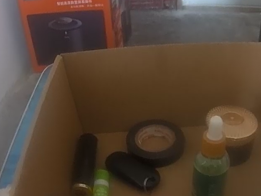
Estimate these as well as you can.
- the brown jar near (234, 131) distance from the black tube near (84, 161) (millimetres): 155
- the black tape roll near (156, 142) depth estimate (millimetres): 345
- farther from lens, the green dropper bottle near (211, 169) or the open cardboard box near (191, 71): open cardboard box
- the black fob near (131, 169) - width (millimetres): 27
